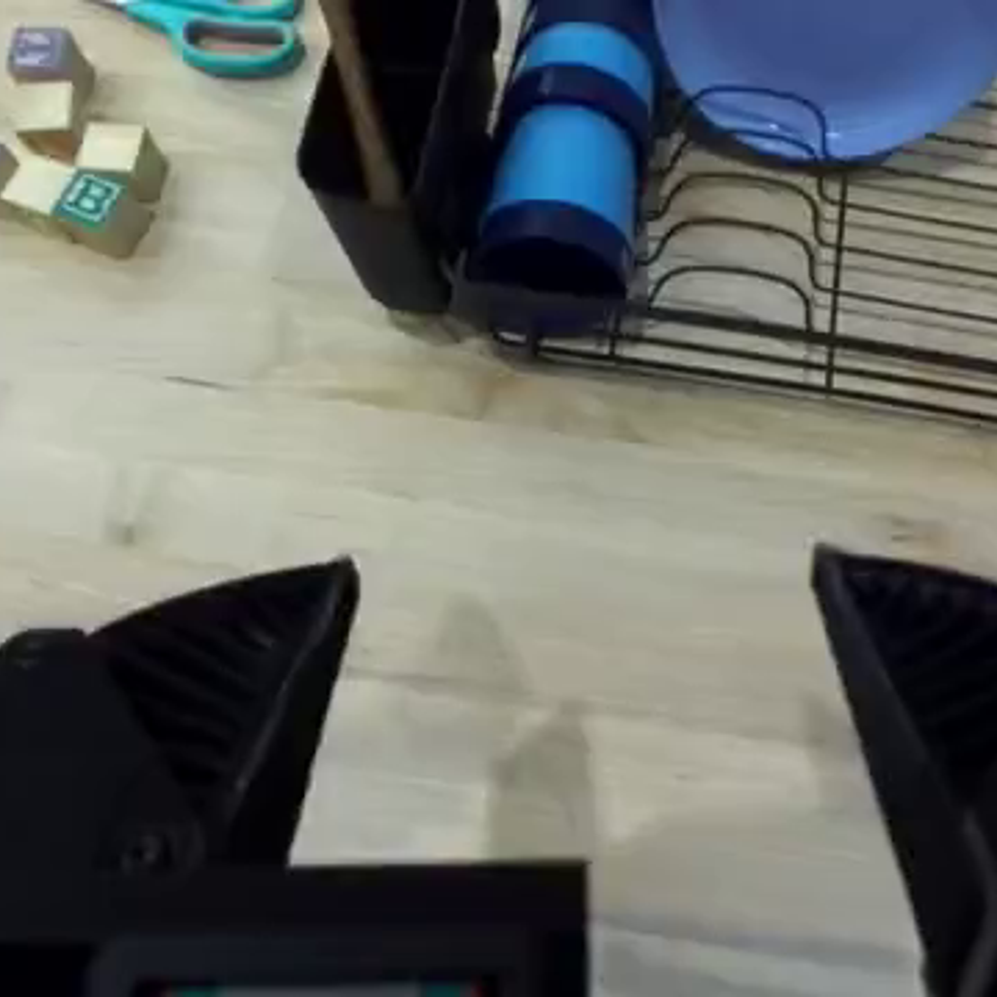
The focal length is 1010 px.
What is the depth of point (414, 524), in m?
0.495
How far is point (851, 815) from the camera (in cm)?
45.1
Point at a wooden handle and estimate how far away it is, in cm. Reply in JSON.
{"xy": [347, 54], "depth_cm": 41.7}
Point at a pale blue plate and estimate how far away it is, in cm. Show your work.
Location: (887, 65)
Edge pixels: (674, 80), (992, 80)
Apparent size = 992 - 674 = 318 px
Actual size: about 15.6 cm
Depth = focal length * actual size / apparent size = 1010 * 15.6 / 318 = 49.5 cm
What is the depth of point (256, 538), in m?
0.492
